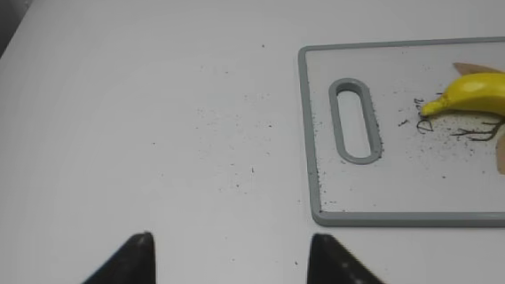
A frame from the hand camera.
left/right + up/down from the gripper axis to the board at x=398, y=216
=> right by 0.140 m / down by 0.104 m
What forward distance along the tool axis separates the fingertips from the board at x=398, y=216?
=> 0.218 m
